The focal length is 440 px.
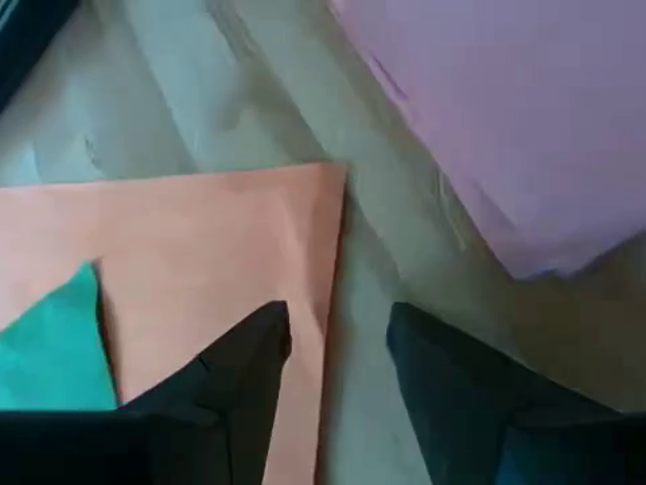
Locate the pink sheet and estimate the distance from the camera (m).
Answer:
[543, 109], 0.103 m

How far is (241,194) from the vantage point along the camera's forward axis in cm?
14.5

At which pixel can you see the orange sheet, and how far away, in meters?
(139, 291), 0.163 meters

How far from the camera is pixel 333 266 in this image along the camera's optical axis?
0.124m

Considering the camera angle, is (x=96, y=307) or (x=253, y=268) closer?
(x=253, y=268)

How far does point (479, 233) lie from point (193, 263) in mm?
95

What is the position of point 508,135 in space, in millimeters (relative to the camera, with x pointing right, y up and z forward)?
(44, 25, 106)

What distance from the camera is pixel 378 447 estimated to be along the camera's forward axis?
0.360ft

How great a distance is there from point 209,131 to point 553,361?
0.426 feet

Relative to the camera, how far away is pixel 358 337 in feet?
0.385

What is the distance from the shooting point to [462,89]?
0.113m

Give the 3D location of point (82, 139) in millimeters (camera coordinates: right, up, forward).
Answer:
(-115, 49, 202)

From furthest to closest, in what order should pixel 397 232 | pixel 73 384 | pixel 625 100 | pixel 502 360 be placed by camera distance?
pixel 73 384, pixel 397 232, pixel 625 100, pixel 502 360

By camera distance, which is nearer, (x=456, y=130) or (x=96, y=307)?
(x=456, y=130)

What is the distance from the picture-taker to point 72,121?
0.687 ft

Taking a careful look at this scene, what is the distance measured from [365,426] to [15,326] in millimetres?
177

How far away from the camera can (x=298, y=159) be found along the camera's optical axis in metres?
0.137

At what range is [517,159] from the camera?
104mm

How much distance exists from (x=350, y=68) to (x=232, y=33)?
0.057m
